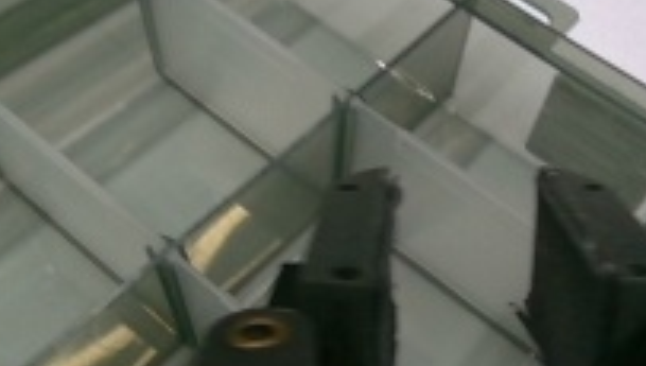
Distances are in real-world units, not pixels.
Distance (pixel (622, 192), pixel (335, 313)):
11.0 centimetres.
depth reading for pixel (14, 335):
15.7 centimetres.
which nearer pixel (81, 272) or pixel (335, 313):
Pixel (335, 313).
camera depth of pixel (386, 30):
19.7 centimetres.
